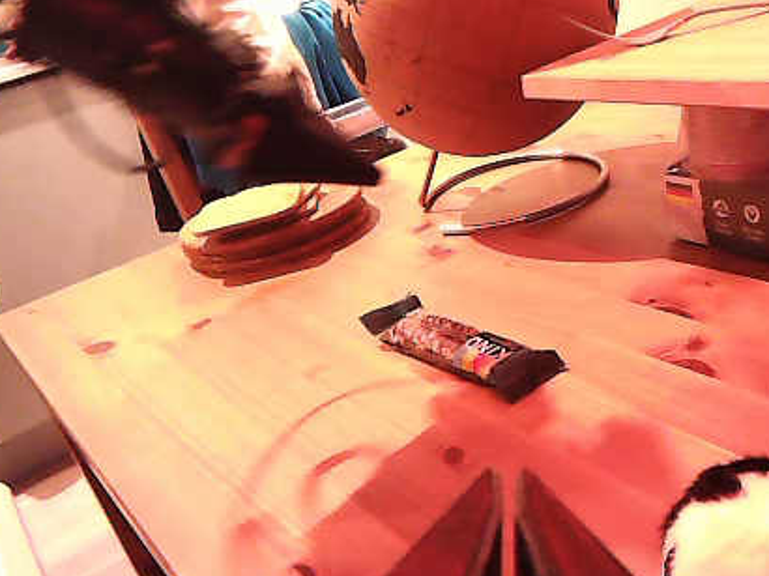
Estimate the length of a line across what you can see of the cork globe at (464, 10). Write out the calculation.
Actual span ≈ 23.6 cm
Endpoints: (335, 10), (616, 10)
Span in pixels = 616 − 335 = 281 px
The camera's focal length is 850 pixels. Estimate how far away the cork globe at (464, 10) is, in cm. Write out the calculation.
Depth = focal length × actual span / span in pixels = 850 × 23.6 / 281 = 71.4 cm
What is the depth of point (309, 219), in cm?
81.9
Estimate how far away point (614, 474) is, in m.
0.423
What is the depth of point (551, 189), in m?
0.829
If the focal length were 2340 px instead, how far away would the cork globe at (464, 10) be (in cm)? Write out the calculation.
Depth = focal length × actual span / span in pixels = 2340 × 23.6 / 281 = 196.5 cm
